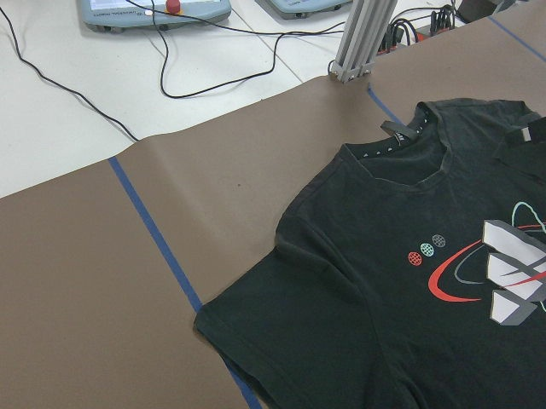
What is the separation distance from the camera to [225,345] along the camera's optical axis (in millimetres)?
401

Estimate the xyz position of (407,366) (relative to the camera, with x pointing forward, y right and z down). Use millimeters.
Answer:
(412, 139, 167)

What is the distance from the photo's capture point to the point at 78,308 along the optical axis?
1.322 ft

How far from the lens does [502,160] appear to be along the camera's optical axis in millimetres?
593

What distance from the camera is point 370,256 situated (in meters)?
0.475

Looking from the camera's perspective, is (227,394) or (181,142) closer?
(227,394)

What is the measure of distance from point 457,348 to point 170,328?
307 millimetres

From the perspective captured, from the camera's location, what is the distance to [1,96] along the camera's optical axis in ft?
2.202

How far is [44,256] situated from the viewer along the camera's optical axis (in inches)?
16.82

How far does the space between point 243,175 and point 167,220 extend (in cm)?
11.4

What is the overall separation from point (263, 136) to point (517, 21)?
65.4 centimetres

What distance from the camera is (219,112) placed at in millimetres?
721

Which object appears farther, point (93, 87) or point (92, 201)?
point (93, 87)

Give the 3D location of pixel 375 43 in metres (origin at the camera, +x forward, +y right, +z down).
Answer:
(0.603, 0.155, -0.249)

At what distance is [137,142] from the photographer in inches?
20.47

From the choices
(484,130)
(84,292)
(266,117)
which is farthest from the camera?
(484,130)

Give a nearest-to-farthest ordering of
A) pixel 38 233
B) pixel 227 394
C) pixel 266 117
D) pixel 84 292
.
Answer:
pixel 227 394 < pixel 84 292 < pixel 38 233 < pixel 266 117

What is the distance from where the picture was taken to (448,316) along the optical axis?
44.7cm

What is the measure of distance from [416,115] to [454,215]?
181 mm

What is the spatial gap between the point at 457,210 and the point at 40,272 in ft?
1.670

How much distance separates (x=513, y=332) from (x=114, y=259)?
0.453 m

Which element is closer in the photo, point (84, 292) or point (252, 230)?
point (84, 292)

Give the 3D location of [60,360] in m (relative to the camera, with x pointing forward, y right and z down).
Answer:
(0.376, -0.202, 0.146)
